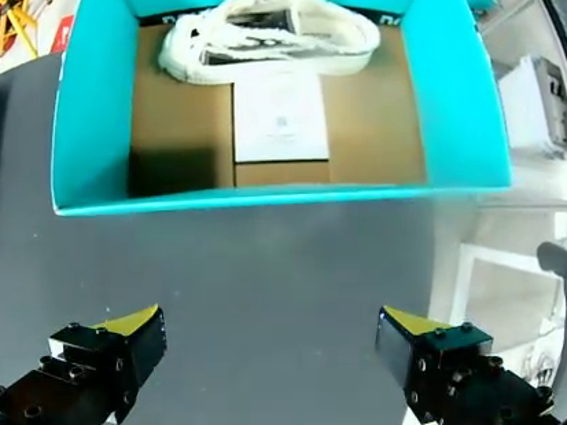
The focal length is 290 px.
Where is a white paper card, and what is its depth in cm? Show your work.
Location: (280, 118)
Edge pixels: (235, 119), (324, 116)
Size in pixels = √((324 − 235)² + (119 − 116)²) = 89 px
Physical size ≈ 11.1 cm
Distance = focal length × physical size ÷ size in pixels = 290 × 11.1 ÷ 89 = 36.2 cm
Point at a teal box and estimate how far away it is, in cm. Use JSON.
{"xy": [94, 90], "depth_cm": 24.3}
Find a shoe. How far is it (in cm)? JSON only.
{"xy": [268, 32], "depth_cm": 24.1}
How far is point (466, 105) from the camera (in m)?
0.248
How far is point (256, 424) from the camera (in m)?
0.354
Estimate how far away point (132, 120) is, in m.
0.338
